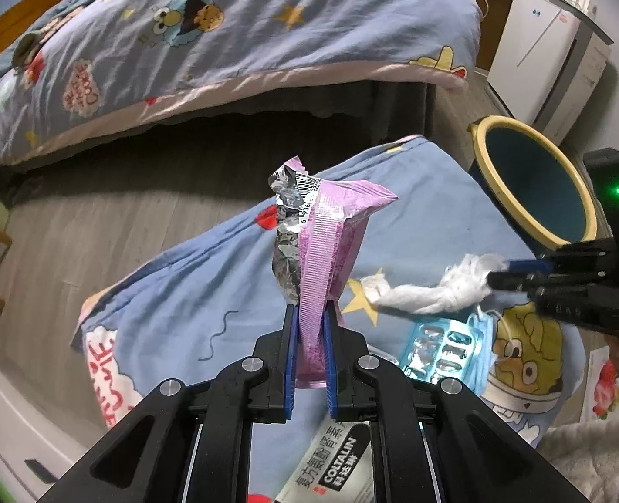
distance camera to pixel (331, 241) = 11 centimetres
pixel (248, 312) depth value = 23 centimetres
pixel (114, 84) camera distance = 38 centimetres
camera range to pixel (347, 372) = 8 centimetres
